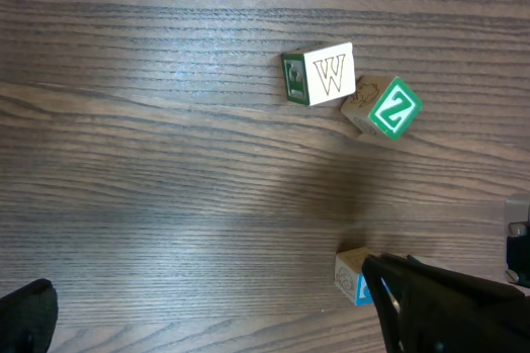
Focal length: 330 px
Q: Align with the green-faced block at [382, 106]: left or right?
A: Right.
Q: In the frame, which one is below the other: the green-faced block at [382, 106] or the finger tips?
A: The finger tips.
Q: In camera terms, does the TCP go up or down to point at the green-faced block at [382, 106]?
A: Up.
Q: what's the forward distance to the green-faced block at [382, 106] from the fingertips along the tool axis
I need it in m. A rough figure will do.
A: About 0.13 metres.
